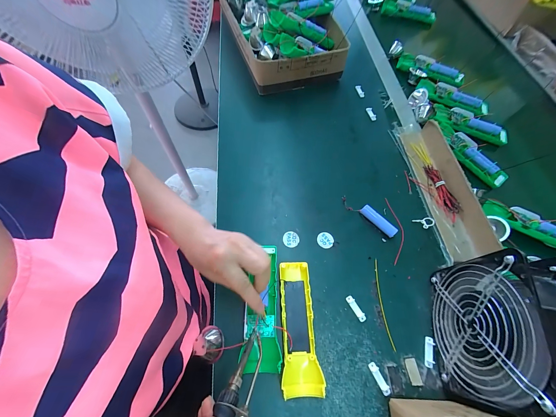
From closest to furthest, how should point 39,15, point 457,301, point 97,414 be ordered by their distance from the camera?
point 97,414 < point 457,301 < point 39,15

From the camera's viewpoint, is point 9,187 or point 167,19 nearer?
point 9,187

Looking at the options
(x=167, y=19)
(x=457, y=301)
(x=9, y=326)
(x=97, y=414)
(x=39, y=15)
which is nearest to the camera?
(x=9, y=326)

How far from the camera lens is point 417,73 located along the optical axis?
0.602 meters

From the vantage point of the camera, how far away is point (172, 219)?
300 millimetres

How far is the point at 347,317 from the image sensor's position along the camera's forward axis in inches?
13.41

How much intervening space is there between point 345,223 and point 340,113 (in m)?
0.316

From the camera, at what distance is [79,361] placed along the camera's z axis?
0.166 m

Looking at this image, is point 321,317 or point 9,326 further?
point 321,317

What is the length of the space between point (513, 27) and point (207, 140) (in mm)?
1447

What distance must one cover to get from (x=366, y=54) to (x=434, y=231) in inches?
22.30

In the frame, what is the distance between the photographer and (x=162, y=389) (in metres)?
0.244

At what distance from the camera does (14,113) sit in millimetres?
159

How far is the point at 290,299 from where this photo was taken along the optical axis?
343 millimetres

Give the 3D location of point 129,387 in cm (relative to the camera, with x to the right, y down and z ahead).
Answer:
(-12.7, 15.3, 20.0)

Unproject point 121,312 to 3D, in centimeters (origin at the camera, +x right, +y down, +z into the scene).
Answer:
(-12.7, 8.4, 19.1)

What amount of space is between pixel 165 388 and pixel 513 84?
4.264 ft

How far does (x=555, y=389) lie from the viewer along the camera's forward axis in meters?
0.194

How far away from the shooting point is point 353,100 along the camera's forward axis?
583 mm

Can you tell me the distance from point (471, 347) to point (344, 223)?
22.1 centimetres

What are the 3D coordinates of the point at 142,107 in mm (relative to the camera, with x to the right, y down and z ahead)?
(-410, -305, 709)

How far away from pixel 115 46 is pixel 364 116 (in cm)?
61.8

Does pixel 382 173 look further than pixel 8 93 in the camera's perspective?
Yes
